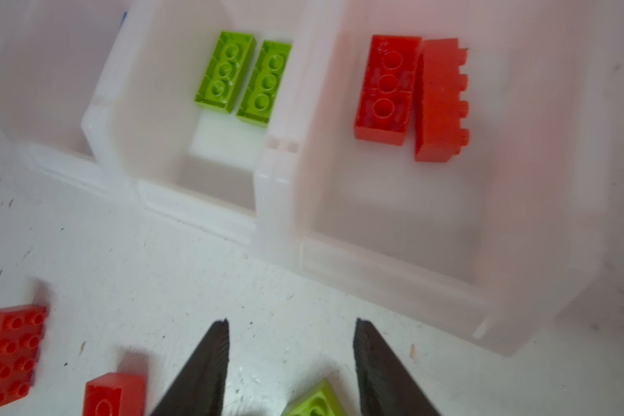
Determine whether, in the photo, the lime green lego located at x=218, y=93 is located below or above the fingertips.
Above.
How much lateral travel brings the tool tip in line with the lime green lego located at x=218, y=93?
Left: 5.4 centimetres.
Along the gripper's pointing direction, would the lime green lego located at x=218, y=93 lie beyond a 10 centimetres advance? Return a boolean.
True
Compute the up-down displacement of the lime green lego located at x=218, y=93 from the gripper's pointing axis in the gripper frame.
Up: 3.2 centimetres.
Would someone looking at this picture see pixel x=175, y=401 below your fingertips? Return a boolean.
True.
